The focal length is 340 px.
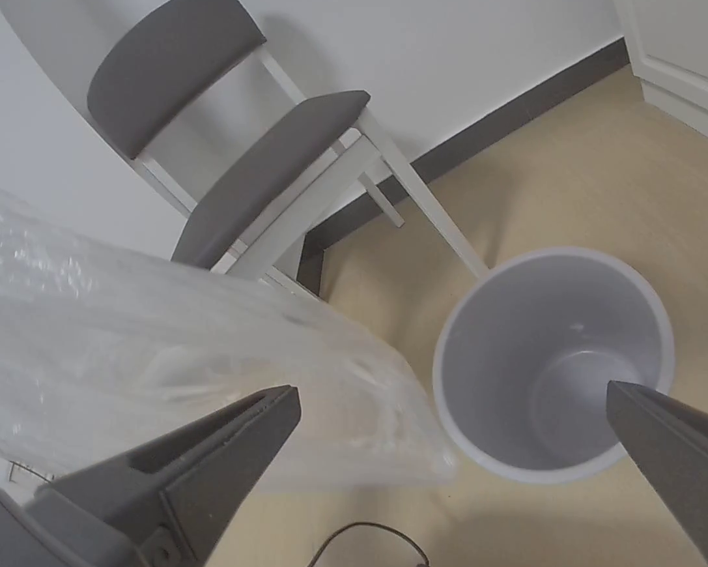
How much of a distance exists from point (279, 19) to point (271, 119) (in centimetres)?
26.3

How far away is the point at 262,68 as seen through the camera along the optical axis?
0.761 meters

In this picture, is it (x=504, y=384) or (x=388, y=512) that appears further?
(x=388, y=512)

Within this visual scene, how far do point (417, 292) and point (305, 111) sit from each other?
0.454 m

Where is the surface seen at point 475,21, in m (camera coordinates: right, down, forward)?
(0.267, -0.642, 0.630)

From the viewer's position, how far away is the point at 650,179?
18.28 inches

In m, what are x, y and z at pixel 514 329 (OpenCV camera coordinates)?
(0.198, 0.064, 0.394)

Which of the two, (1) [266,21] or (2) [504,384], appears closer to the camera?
(2) [504,384]

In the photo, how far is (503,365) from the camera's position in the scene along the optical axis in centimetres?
41.5

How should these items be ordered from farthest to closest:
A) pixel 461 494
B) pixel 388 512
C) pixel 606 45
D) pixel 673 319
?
pixel 606 45
pixel 388 512
pixel 461 494
pixel 673 319

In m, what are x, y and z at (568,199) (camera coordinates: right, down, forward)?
(0.447, -0.167, 0.593)

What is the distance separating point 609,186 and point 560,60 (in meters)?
0.439

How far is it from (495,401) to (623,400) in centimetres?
36.3

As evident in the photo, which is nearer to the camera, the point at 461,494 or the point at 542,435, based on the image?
the point at 542,435

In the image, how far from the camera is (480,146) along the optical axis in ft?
2.901

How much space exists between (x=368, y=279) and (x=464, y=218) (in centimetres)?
30.6

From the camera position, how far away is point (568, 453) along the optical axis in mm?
381

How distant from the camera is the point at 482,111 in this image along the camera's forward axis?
31.66 inches

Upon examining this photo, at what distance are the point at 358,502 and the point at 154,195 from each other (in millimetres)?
746

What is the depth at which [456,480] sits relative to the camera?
19.26 inches

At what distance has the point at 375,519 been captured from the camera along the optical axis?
1.800 ft

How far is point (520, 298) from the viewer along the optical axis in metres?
0.365

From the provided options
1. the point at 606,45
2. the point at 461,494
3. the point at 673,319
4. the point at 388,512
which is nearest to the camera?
the point at 673,319
